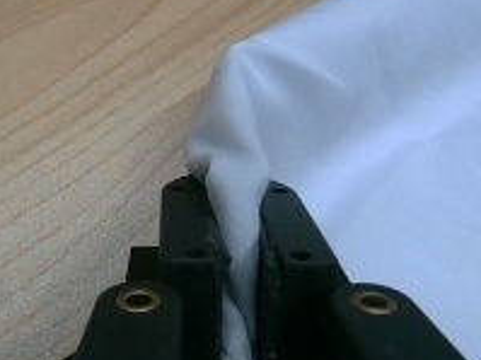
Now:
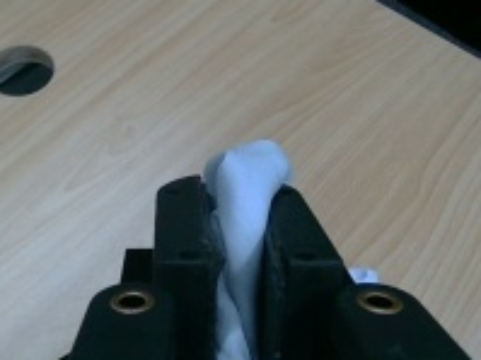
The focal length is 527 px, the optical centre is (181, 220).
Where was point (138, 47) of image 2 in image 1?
out of view
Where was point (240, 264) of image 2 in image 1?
moved
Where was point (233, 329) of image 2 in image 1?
moved
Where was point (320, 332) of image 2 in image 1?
on the gripper
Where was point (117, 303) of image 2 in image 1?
on the gripper
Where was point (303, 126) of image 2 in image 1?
out of view
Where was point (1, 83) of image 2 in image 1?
out of view
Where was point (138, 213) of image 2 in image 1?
out of view
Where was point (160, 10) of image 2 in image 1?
out of view
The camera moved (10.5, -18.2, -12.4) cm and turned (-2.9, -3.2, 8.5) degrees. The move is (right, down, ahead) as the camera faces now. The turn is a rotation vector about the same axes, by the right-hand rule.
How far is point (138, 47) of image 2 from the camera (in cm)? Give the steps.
Match in image 1: out of view, so can't triangulate
Depth ≈ 40.3 cm
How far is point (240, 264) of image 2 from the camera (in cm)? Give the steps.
Match in image 1: it moved, so can't triangulate
Depth ≈ 9.0 cm
